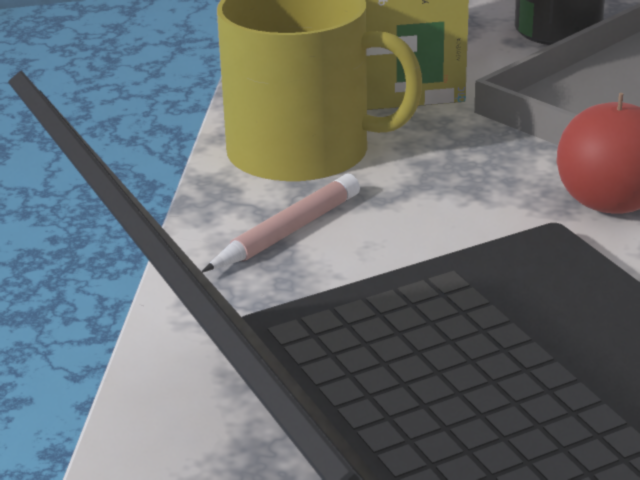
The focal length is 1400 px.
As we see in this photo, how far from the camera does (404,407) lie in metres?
0.65

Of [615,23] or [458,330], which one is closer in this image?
[458,330]

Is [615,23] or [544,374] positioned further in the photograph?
[615,23]

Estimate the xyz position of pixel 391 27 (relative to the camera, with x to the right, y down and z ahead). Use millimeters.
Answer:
(47, -141, 926)

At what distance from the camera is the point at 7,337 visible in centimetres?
228.6

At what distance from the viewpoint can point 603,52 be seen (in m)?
1.02

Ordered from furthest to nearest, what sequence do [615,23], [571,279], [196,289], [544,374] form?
[615,23] → [571,279] → [544,374] → [196,289]

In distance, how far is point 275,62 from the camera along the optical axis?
2.727ft

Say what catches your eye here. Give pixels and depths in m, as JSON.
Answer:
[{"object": "marker", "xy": [286, 222], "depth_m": 0.806}]

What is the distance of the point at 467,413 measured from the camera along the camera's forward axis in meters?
0.65

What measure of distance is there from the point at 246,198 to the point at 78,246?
1.72 metres

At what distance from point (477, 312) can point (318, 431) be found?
33.9 centimetres

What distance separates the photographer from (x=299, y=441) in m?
0.39

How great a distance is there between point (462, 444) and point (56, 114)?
23.2cm

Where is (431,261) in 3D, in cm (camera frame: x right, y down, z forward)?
(6.1, 1.2, 76.5)

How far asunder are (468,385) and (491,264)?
0.11 meters

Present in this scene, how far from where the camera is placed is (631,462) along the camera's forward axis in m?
0.62

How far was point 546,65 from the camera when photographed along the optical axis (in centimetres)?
98.1
